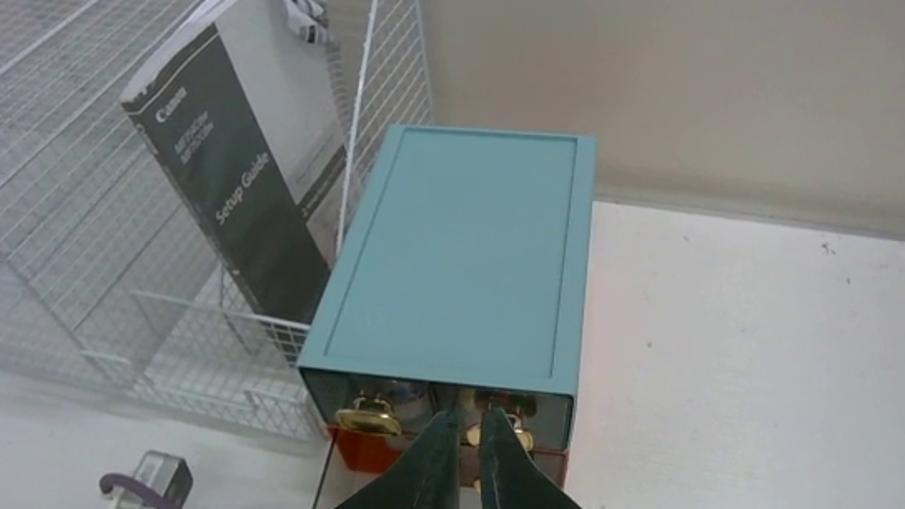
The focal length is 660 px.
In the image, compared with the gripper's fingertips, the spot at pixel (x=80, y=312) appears higher.
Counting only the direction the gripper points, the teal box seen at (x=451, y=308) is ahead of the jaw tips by 192 millimetres.
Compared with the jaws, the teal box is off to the left.
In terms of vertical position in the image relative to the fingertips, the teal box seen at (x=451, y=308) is further up.
